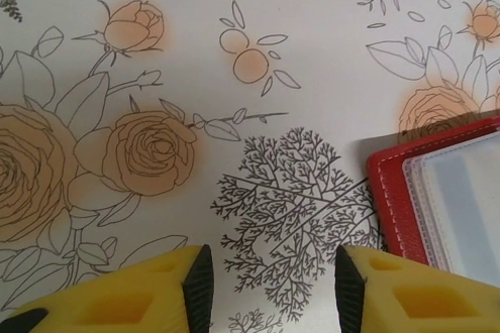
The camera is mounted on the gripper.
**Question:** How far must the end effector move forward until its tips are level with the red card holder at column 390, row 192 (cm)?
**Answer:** about 3.8 centimetres

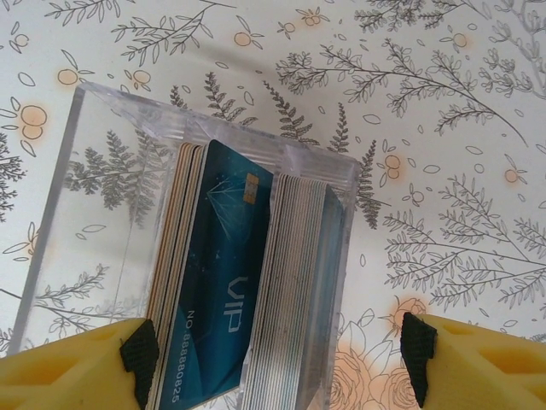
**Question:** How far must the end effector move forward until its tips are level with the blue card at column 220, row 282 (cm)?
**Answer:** about 1.7 centimetres

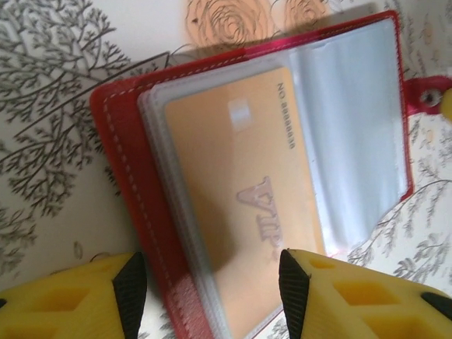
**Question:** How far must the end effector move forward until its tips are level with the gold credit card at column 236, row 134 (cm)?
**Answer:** about 2.2 centimetres

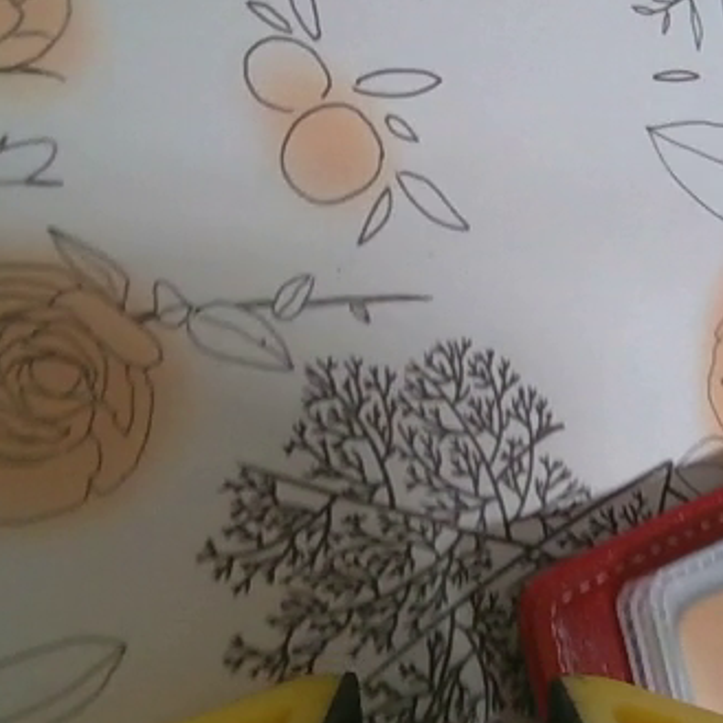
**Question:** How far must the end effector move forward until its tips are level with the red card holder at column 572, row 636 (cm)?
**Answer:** about 0.9 centimetres

